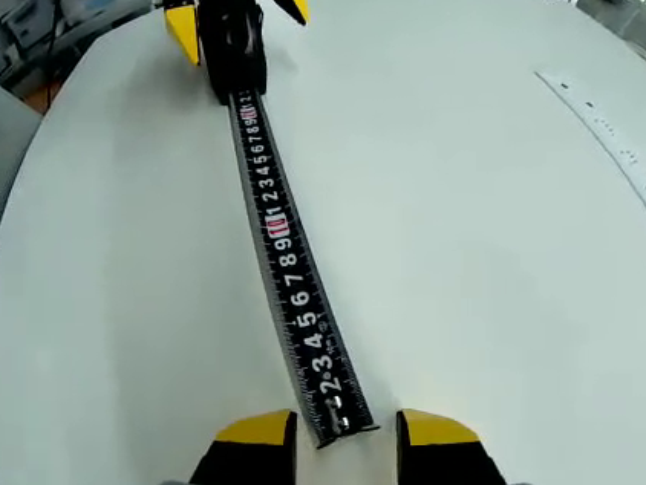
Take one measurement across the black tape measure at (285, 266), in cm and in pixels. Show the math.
Actual size: about 2.5 cm
Opposite edges: (263, 274), (312, 257)
Apparent size = sqrt((312 - 263)^2 + (274 - 257)^2) = 52 px
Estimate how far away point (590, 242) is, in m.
0.173
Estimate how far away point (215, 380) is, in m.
0.134
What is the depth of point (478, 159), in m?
0.198
